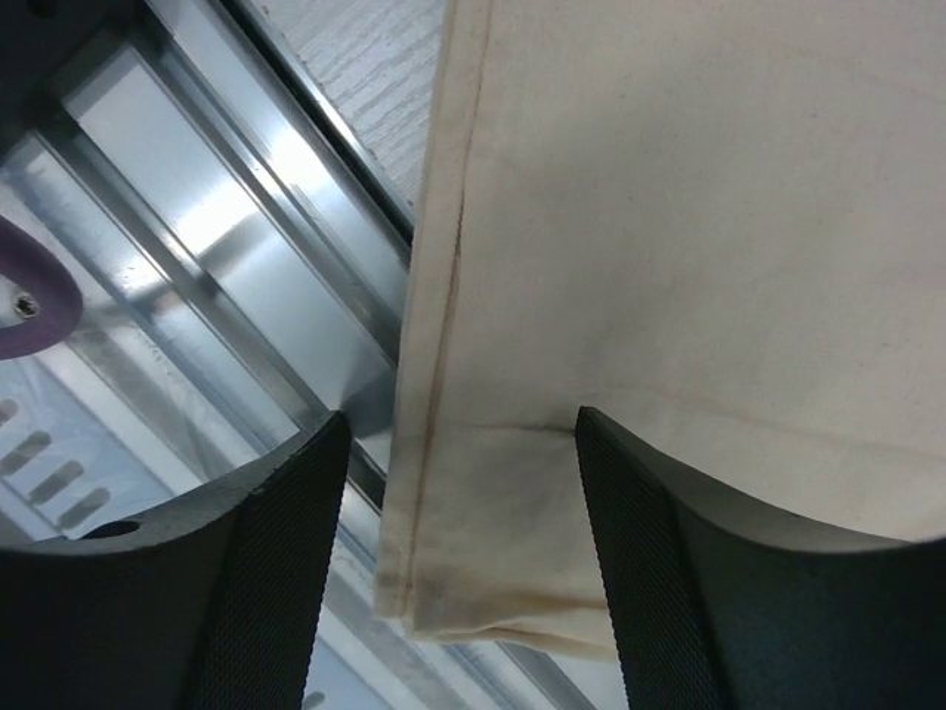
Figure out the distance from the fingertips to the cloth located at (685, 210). about 0.078 m
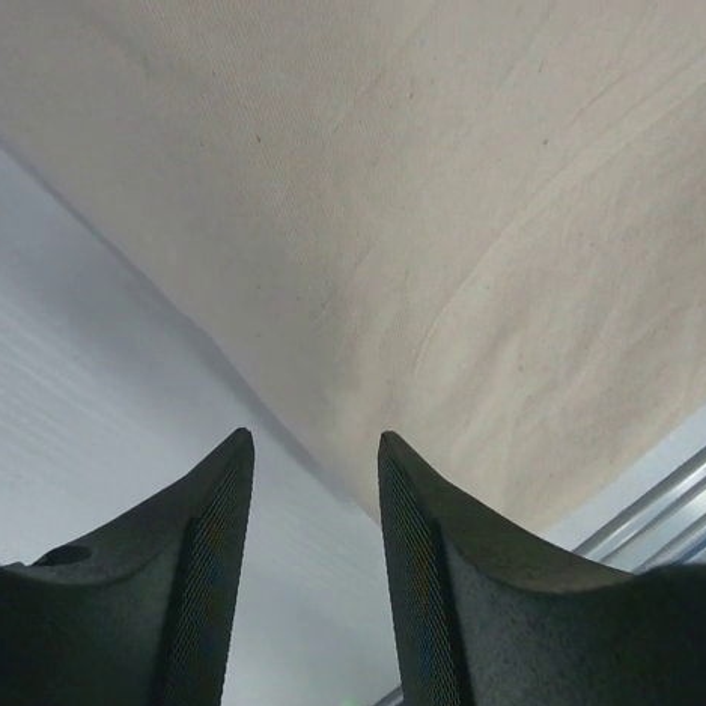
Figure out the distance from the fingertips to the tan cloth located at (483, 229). about 0.118 m
